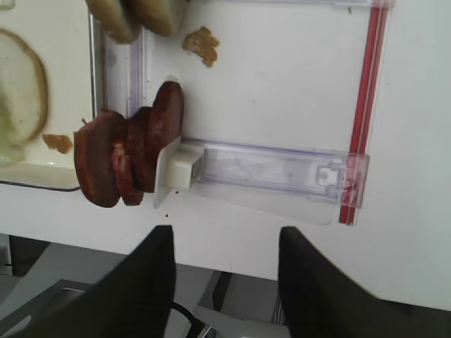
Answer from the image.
The crumb has a width of 2.4 cm.
The crumb is at a depth of 24.1 cm.
